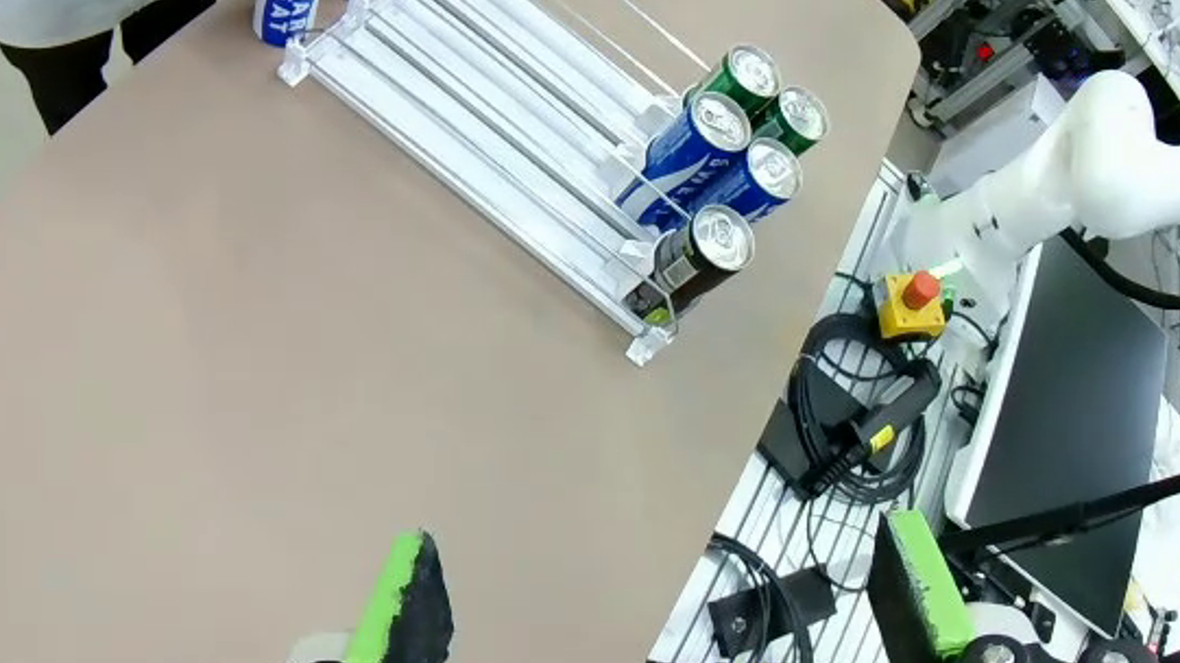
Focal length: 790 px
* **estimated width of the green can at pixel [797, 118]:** 0.047 m
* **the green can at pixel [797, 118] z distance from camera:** 0.605 m
